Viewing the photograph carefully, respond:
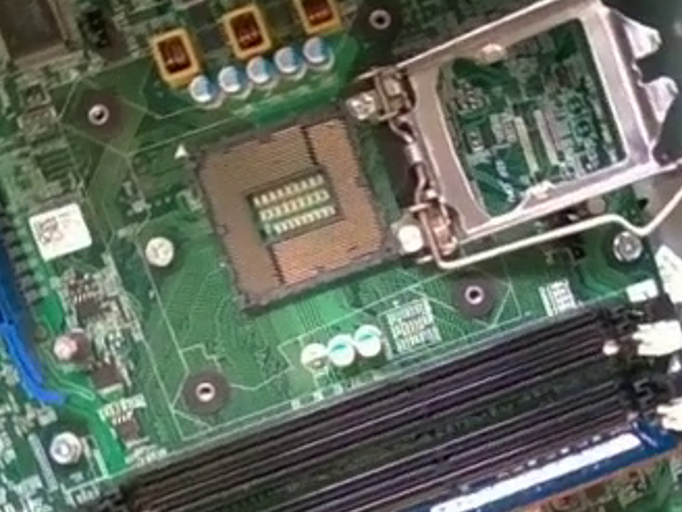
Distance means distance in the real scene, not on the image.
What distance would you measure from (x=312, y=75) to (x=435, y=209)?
4.6 cm

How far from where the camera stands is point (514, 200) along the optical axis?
216 mm

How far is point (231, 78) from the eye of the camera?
210 mm

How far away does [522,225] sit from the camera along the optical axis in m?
0.21

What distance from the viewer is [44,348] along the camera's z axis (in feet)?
0.72

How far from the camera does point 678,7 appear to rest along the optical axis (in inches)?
7.00

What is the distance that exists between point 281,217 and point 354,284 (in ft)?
0.08

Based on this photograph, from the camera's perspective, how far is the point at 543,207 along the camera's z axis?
19.9 cm

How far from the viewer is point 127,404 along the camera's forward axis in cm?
21.9

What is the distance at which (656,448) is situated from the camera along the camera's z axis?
18.8 centimetres

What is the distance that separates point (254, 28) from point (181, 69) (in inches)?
0.83

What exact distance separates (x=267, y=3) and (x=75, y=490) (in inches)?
5.35

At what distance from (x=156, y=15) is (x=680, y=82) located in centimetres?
13.0

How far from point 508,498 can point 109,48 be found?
149 millimetres

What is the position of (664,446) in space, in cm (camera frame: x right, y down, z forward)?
(7.7, 4.5, 18.7)

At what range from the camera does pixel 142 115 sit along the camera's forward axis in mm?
218

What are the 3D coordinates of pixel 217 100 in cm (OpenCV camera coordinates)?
(-3.1, -3.9, 21.6)

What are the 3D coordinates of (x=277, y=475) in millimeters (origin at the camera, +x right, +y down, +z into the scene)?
(-16, 57, 214)
